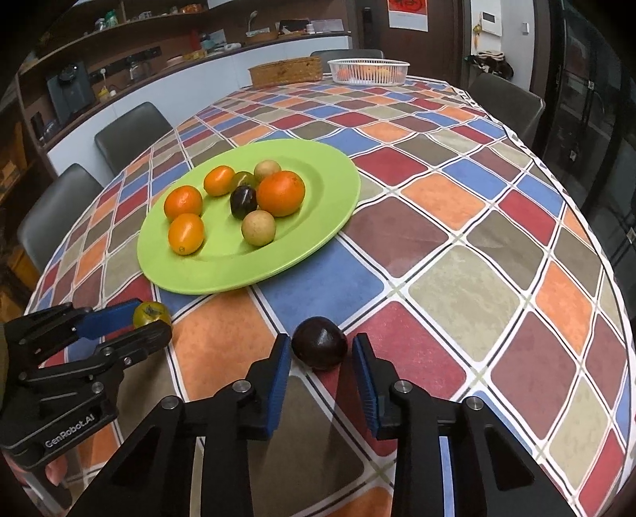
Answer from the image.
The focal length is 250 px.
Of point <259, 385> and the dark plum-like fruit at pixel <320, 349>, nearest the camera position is point <259, 385>.
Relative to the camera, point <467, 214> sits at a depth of 18.8 cm.
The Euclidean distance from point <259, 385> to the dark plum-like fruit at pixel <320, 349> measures 4.3 cm.
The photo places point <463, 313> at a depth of 13.5 cm.
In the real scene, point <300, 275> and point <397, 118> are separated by 34.5 cm, point to point.
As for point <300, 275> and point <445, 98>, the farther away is point <445, 98>.
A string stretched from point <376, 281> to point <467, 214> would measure 11.6 cm.
